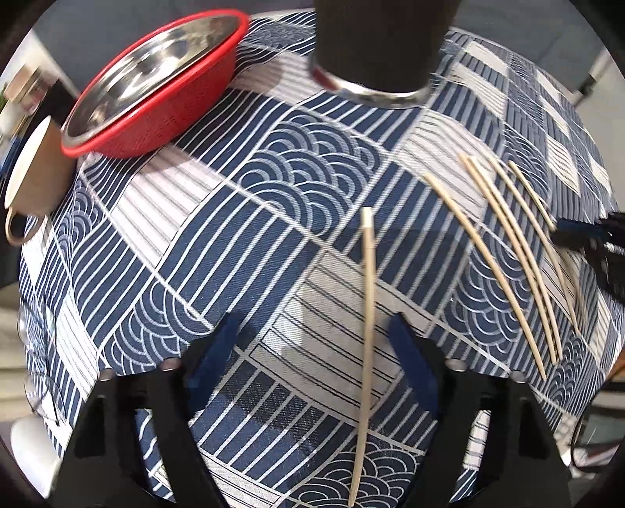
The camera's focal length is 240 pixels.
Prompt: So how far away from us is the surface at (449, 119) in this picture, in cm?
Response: 15.5

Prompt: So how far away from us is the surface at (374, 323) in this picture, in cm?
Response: 12.1

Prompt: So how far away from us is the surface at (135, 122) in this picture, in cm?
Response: 9.3

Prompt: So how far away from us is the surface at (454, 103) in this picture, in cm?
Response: 16.1

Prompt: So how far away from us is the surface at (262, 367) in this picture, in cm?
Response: 11.6

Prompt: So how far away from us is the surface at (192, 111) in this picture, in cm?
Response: 12.9

